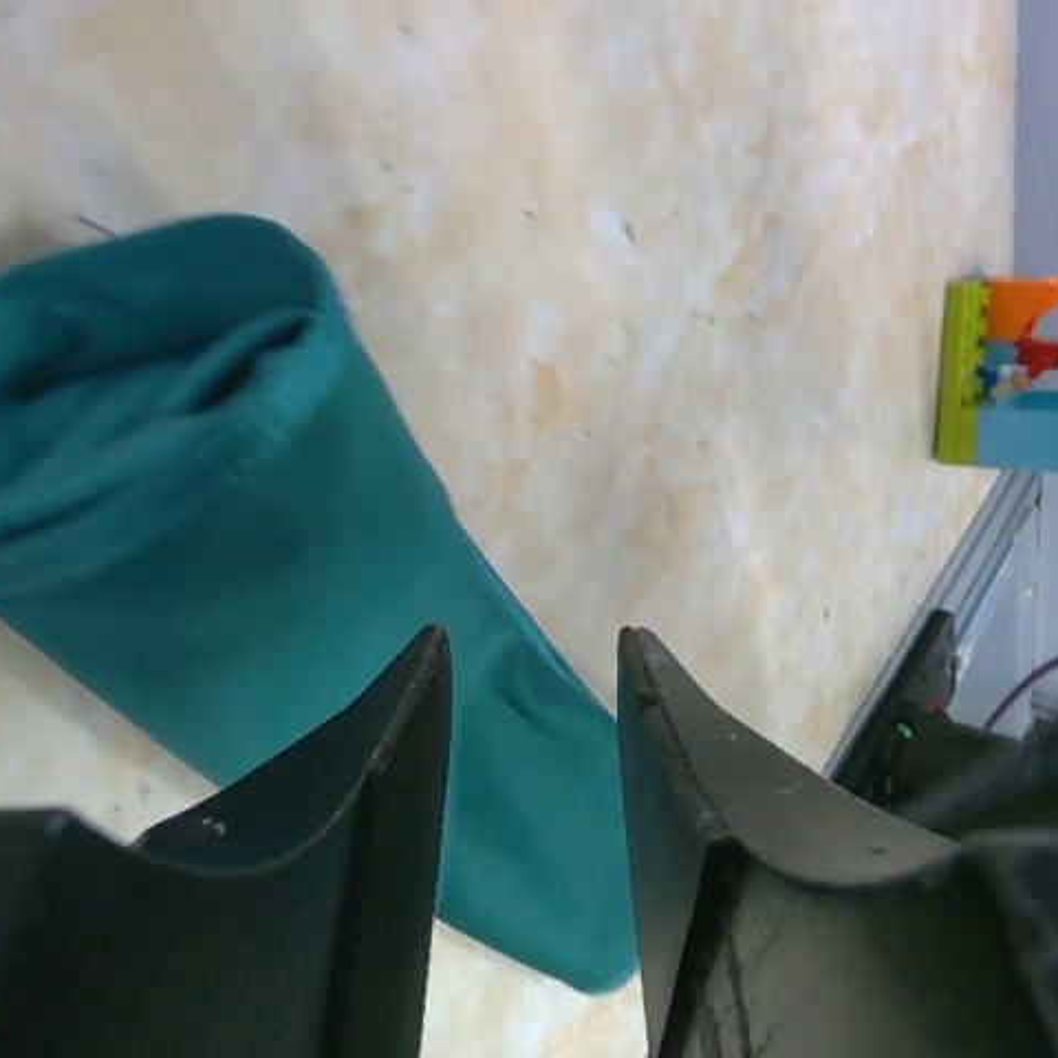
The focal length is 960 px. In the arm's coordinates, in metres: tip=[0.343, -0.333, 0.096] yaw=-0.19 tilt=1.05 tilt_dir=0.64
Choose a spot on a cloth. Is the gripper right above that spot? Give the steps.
Cloth: at (179, 505)
Spot straight below the gripper: (308, 594)
Gap right in the image ≈ -0.031 m
Gap up in the image ≈ 0.022 m
Image right, in the arm's axes = (cos(yaw), sin(yaw)) = (cos(-0.19), sin(-0.19)) = (0.982, -0.189)
Image up, in the arm's axes = (-sin(yaw), cos(yaw)) = (0.189, 0.982)
Move = gap right * image right + gap up * image up = -0.031 * (0.982, -0.189) + 0.022 * (0.189, 0.982) = (-0.026, 0.027) m
New position = tip + move = (0.343, -0.333) + (-0.026, 0.027) = (0.317, -0.306) m
Distance to move = sqrt((-0.026)^2 + 0.027^2) = 0.037 m
Lined up (within 0.02 m)? 0.037 >= 0.02, so no
